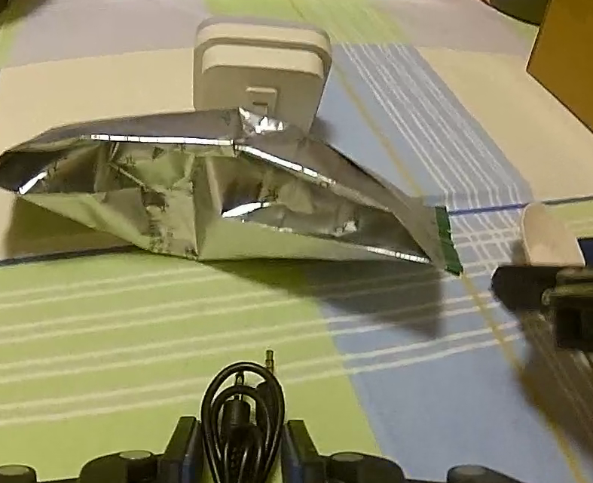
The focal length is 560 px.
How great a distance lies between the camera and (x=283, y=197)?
18.9 centimetres

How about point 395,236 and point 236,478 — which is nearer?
point 236,478

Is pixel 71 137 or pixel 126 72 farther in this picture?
pixel 126 72

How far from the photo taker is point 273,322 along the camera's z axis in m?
0.205

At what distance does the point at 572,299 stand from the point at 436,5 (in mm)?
401

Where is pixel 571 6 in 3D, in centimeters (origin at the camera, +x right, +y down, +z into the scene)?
(20.0, -17.2, 34.7)

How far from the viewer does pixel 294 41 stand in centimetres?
24.2

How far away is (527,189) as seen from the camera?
29.4 cm

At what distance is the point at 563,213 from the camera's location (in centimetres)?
28.5

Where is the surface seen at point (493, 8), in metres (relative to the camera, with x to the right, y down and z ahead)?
(0.202, -0.237, 0.512)

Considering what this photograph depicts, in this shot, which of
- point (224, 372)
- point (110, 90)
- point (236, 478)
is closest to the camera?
point (236, 478)

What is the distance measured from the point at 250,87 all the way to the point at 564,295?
15.8cm

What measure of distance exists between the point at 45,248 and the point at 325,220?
0.114 meters

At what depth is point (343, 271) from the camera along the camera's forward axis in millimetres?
229

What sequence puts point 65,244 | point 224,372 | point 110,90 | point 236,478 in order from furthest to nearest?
point 110,90 > point 65,244 > point 224,372 > point 236,478

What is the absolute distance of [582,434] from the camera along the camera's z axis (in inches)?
7.41

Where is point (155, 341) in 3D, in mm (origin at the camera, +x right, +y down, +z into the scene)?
(-49, 35, 191)

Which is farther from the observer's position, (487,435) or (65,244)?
(65,244)

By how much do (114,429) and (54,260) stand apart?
7.9 cm

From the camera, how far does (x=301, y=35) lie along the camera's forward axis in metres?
0.243

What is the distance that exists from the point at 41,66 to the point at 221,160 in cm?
20.0

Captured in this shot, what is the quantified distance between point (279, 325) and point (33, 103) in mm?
195

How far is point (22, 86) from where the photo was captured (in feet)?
0.971
